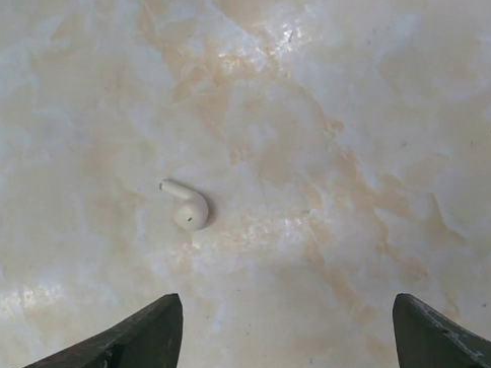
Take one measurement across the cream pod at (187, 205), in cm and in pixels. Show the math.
Physical size ~ 2.6 cm
Opposite edges: (177, 182), (198, 228)
Size in the image = sqrt((198 - 177)**2 + (228 - 182)**2) = 51 px
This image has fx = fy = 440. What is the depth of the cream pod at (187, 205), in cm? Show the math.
Distance = focal length * physical size / size in the image = 440 * 2.6 / 51 = 22.4 cm
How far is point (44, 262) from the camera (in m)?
0.24
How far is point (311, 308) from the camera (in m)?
0.22
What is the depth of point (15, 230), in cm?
24.5
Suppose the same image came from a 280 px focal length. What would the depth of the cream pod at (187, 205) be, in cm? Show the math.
Distance = focal length * physical size / size in the image = 280 * 2.6 / 51 = 14.3 cm
